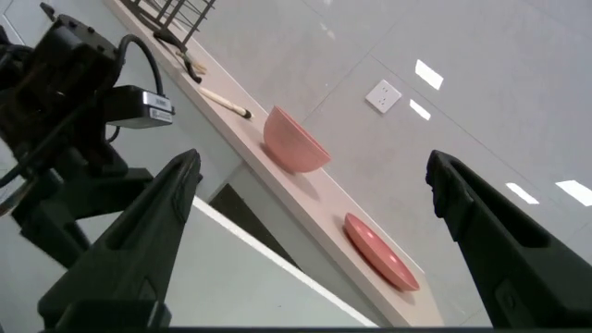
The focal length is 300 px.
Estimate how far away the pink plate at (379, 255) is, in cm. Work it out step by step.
True size ≈ 14.4 cm
Edge pixels: (345, 221), (414, 289)
Size in the image = √((414 - 345)² + (289 - 221)²) = 97 px
Depth = focal length · true size / size in the image = 300 · 14.4 / 97 = 44.5 cm
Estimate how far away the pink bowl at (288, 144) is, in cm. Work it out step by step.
True size ≈ 12.4 cm
Edge pixels: (265, 121), (314, 170)
Size in the image = √((314 - 265)² + (170 - 121)²) = 69 px
Depth = focal length · true size / size in the image = 300 · 12.4 / 69 = 53.9 cm
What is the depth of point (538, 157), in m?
0.841
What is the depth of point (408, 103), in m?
0.983
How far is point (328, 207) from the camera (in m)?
0.564
